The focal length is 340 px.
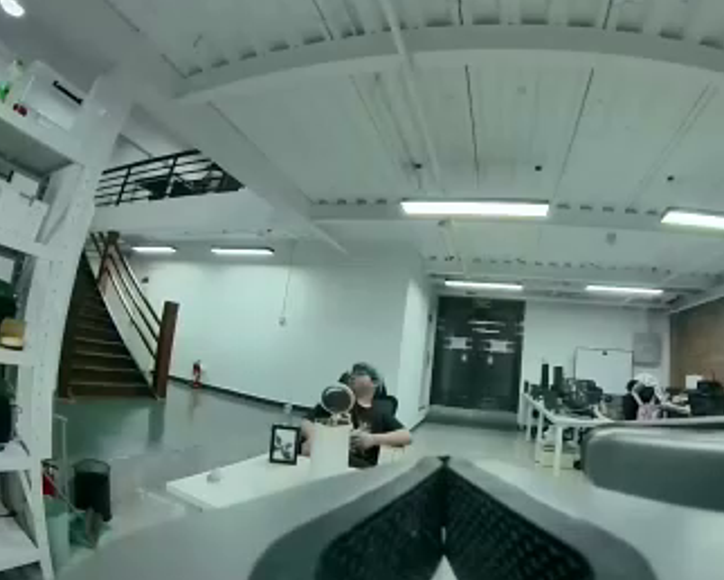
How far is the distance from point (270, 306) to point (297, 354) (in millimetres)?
880

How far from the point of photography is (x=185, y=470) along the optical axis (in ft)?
8.356

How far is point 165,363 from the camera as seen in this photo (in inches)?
171.83

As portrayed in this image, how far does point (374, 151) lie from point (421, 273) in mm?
2640

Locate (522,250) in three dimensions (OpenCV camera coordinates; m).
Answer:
(2.181, -0.558, 4.272)

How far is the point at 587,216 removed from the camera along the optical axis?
9.237 ft

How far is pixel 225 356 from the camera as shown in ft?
18.033

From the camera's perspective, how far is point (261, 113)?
251.1 cm

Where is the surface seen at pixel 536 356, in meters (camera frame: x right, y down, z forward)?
(2.647, 1.043, 4.690)

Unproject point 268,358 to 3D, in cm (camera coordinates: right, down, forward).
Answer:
(-144.0, 103.5, 521.8)

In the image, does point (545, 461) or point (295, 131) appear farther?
point (545, 461)

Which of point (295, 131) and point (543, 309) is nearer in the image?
point (295, 131)

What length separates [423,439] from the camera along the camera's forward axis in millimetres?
4654

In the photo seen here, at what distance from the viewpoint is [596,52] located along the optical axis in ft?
3.703

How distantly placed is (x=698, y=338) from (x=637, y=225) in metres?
3.044

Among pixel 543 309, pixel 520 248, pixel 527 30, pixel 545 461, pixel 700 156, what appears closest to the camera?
pixel 527 30

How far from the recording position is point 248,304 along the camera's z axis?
5.529 metres

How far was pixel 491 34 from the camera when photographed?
134.1 cm

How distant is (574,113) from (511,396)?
14.210ft

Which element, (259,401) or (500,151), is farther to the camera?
(259,401)

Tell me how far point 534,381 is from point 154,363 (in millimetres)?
5485

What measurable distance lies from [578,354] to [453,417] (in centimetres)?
233.8

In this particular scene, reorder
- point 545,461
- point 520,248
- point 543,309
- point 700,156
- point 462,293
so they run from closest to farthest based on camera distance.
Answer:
point 700,156
point 545,461
point 520,248
point 543,309
point 462,293
